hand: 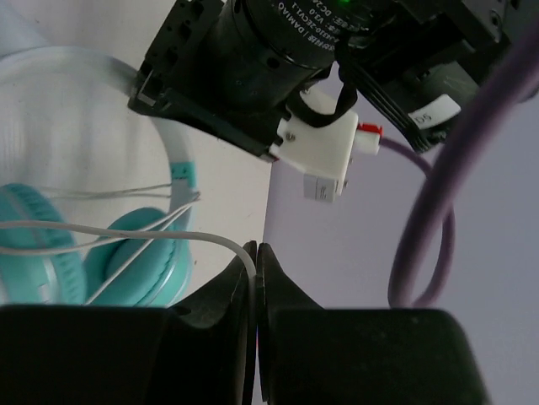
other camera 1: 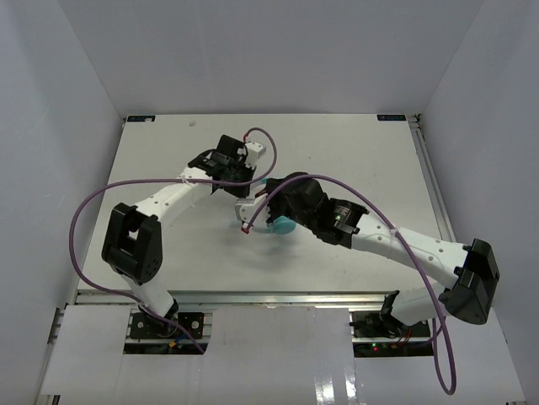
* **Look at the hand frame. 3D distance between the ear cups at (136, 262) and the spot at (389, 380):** 217 mm.
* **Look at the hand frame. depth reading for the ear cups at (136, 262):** 221 mm.
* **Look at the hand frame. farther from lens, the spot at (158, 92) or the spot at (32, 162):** The spot at (32, 162).
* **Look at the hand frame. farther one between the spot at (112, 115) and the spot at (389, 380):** The spot at (112, 115).
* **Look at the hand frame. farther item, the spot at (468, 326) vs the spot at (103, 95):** The spot at (468, 326).
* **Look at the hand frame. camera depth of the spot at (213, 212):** 546 mm.
